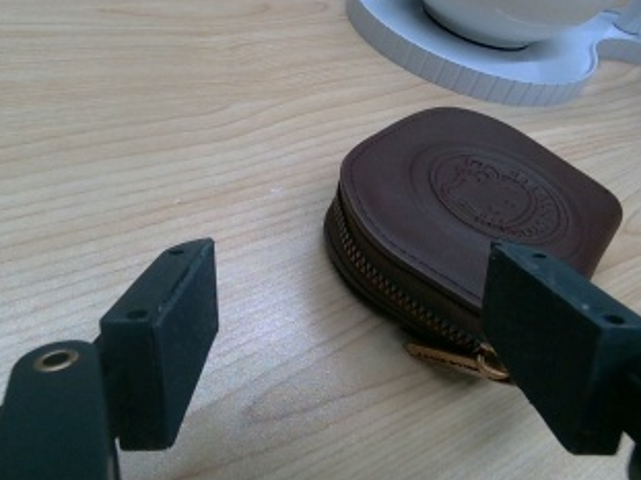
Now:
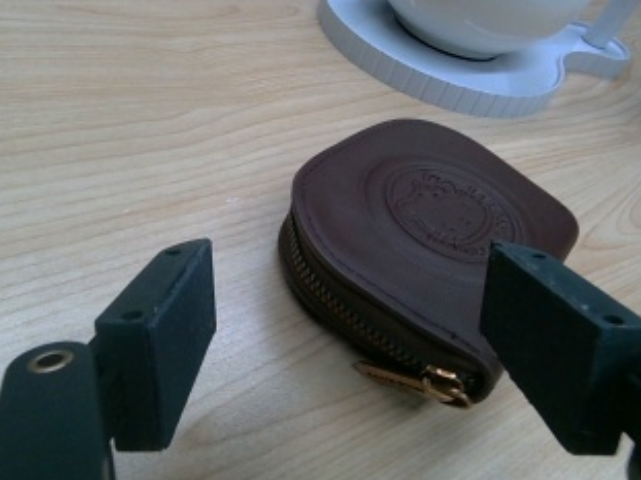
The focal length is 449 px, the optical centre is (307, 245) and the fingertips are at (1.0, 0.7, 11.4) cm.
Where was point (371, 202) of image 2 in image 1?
[417, 187]
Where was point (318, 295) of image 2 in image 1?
[369, 277]
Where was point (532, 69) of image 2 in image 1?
[565, 56]
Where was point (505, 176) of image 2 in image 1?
[547, 161]
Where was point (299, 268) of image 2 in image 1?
[350, 252]
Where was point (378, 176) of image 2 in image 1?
[421, 162]
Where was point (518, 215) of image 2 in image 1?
[562, 198]
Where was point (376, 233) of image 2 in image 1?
[424, 216]
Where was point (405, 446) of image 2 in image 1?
[458, 424]
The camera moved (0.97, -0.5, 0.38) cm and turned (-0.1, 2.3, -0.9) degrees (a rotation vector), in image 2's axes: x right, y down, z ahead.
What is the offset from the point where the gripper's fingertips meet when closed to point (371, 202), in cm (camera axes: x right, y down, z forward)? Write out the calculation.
Same point in image 1: (417, 187)
Lens distortion: small
With the camera's turn undone = (417, 187) rotated by (0.1, -2.3, 0.9) degrees = (399, 188)
Parallax in x = 399 - 371 = 28 px
Pixels from centre = 399 - 307 = 92 px
Depth = (focal length × move right - pixels from centre × move ahead) / parallax = (449 × 0.97 - 92 × 0.38) / 28 = (435.53 - 34.96) / 28 = 400.57 / 28 = 14.3 cm
Right of the camera = (x - centre x) × depth / focal length = (371 - 307) × 14.3 / 449 = 2.0 cm
Down from the camera = (y - centre y) × depth / focal length = (202 - 245) × 14.3 / 449 = -1.4 cm
From the fingertips = (right, down, depth) - fingertips = (2.0, -1.4, 14.3) - (1.0, 0.7, 11.4) = (1.0, -2.1, 2.9) cm
Would closing now pinch that exact spot? no
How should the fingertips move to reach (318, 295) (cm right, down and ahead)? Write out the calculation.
Same point in image 1: (369, 277)
Lens distortion: small
With the camera's turn undone = (369, 277) rotated by (0.1, -2.3, 0.9) degrees = (350, 277)
Parallax in x = 350 - 318 = 32 px
Pixels from centre = 350 - 307 = 43 px
Depth = (focal length × move right - pixels from centre × move ahead) / parallax = (449 × 0.97 - 43 × 0.38) / 32 = (435.53 - 16.34) / 32 = 419.19 / 32 = 13.1 cm
Right of the camera = (x - centre x) × depth / focal length = (318 - 307) × 13.1 / 449 = 0.3 cm
Down from the camera = (y - centre y) × depth / focal length = (295 - 245) × 13.1 / 449 = 1.5 cm
From the fingertips = (right, down, depth) - fingertips = (0.3, 1.5, 13.1) - (1.0, 0.7, 11.4) = (-0.7, 0.8, 1.7) cm
Would closing now pinch that exact spot? maybe
